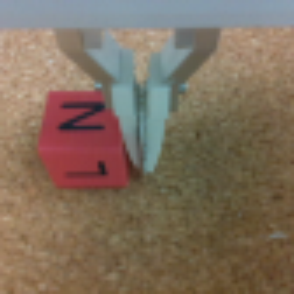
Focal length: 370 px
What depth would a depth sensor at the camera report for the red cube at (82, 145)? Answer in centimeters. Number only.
22.6
